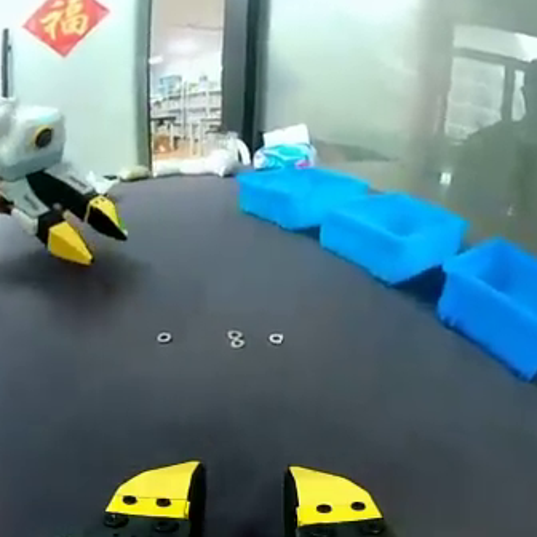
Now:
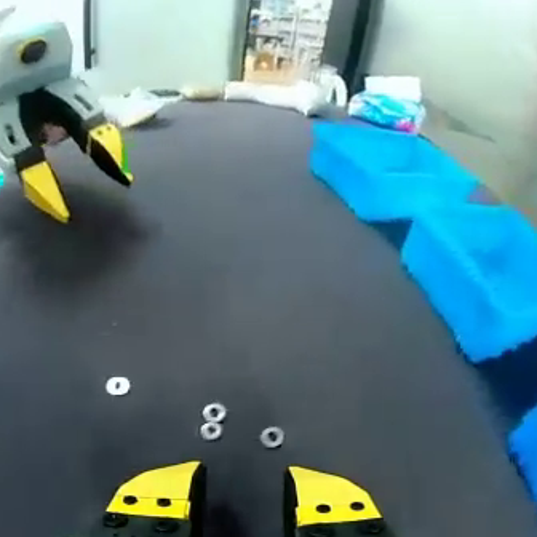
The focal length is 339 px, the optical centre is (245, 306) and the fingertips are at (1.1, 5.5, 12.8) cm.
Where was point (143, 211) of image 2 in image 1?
[132, 260]
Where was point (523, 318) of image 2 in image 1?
[420, 239]
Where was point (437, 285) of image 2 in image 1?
[356, 250]
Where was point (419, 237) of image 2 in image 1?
[334, 222]
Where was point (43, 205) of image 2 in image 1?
[69, 253]
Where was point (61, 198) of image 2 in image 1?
[84, 246]
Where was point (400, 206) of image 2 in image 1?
[316, 208]
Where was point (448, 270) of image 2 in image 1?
[361, 235]
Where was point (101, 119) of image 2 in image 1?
[94, 192]
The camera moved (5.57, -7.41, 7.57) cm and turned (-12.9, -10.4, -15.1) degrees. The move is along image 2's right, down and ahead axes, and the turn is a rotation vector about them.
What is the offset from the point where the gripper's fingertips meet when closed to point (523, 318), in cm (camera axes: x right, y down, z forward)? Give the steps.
Same point in image 1: (420, 239)
Lens distortion: too large to triangulate
Depth ≈ 15.1 cm
Right of the camera ≈ 16.5 cm
Down from the camera ≈ 0.7 cm
Offset = (right, down, depth) - fingertips = (16.5, 0.7, 15.1) - (1.1, 5.5, 12.8) = (15.4, -4.8, 2.3) cm
Between the fingers? no
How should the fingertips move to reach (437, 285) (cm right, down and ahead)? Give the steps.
Same point in image 1: (356, 250)
Lens distortion: large, but it mostly cancels out here
Without the rotation = (356, 250) rotated by (12.9, 10.4, 15.1) degrees = (462, 205)
Shift in y = 205 - 285 = -80 px
Pixels from centre = 205 - 306 = -101 px
Depth = (focal length * move down - pixels from centre * move ahead) / shift = (339 * (-7.41) - (-101) * 7.57) / (-80) = (-2511.99 - (-764.57)) / (-80) = -1747.42 / (-80) = 21.8 cm
Right of the camera ≈ 13.9 cm
Down from the camera ≈ -1.6 cm
Offset = (right, down, depth) - fingertips = (13.9, -1.6, 21.8) - (1.1, 5.5, 12.8) = (12.8, -7.1, 9.0) cm
Between the fingers? no
